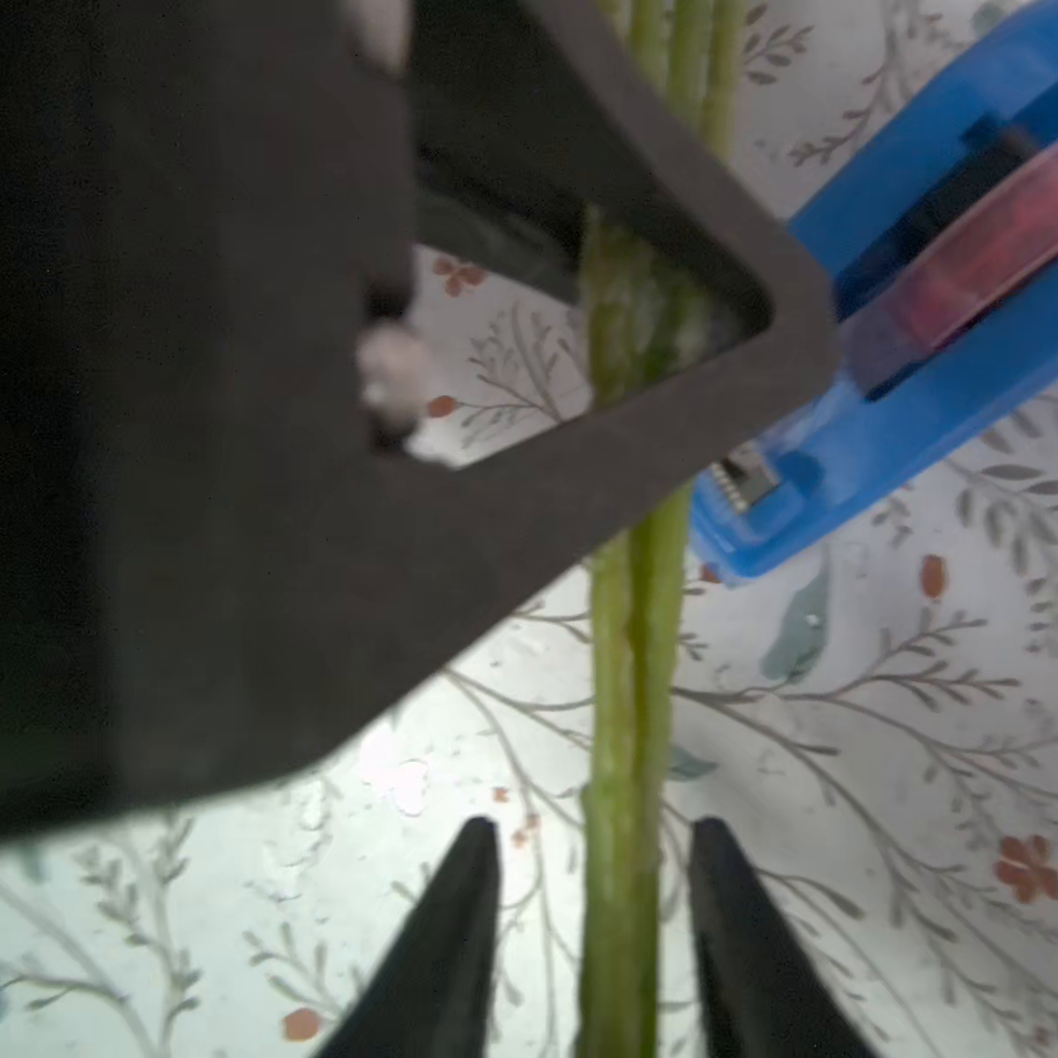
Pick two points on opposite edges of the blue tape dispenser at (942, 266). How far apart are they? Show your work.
True size ≈ 5.1 cm
Endpoints: (859, 153), (1036, 393)
Apparent size = √((1036 − 859)² + (393 − 153)²) = 298 px
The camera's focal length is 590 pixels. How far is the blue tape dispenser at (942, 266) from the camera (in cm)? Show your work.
Distance from the camera = focal length × true size / apparent size = 590 × 5.1 / 298 = 10.1 cm
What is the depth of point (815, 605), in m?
0.143
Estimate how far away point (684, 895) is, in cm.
14.0
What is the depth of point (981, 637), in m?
0.138
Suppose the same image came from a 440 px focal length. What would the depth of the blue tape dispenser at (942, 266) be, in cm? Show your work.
Distance from the camera = focal length × true size / apparent size = 440 × 5.1 / 298 = 7.5 cm
